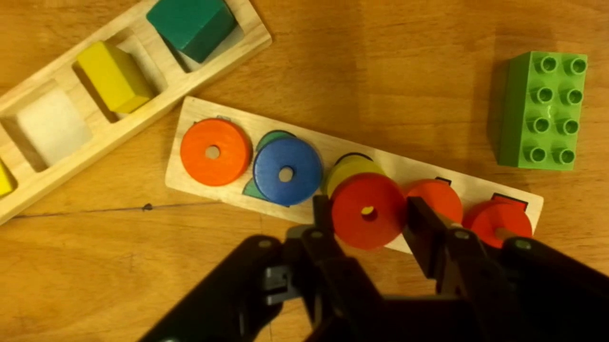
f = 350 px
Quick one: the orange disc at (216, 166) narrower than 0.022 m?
no

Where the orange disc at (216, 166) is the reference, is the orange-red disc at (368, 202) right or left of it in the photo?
right

